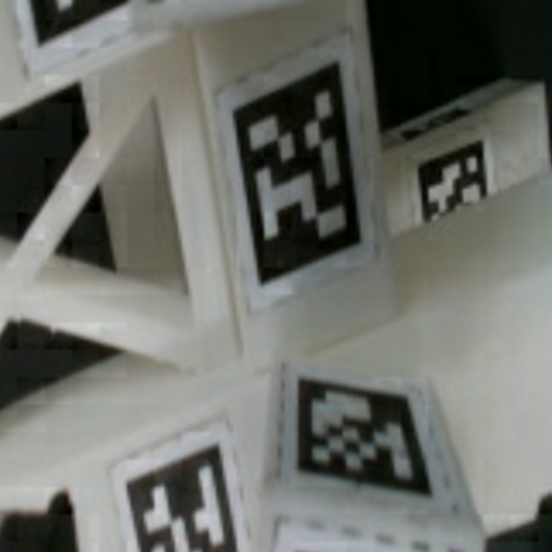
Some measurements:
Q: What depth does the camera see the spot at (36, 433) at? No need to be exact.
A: Around 13 cm.
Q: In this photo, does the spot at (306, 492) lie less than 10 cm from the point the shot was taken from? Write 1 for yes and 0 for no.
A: 1
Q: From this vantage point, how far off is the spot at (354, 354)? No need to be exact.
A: That's 11 cm.
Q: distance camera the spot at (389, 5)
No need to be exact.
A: Its depth is about 19 cm.
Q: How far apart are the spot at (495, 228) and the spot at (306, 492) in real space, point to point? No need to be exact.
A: I get 6 cm.
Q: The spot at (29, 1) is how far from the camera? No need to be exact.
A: 10 cm from the camera.
